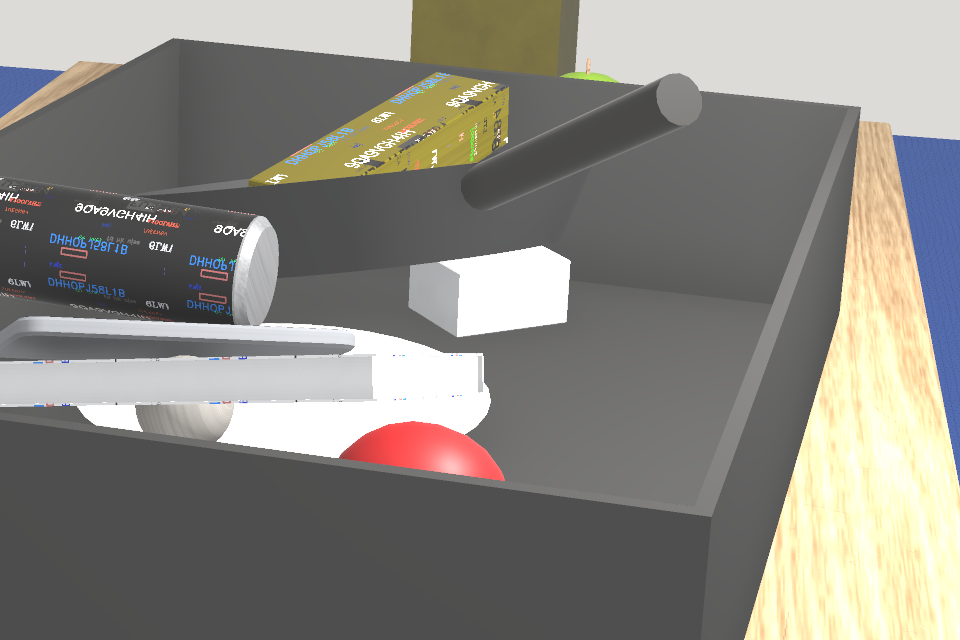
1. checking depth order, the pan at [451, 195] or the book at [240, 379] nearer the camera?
the book
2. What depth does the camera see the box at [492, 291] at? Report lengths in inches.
about 49.0 inches
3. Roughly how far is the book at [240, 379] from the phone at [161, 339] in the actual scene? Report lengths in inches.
about 5.5 inches
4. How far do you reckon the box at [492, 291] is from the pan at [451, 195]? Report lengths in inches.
about 6.3 inches
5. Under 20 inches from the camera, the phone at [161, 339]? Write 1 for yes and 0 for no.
0
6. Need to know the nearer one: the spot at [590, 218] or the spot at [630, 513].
the spot at [630, 513]
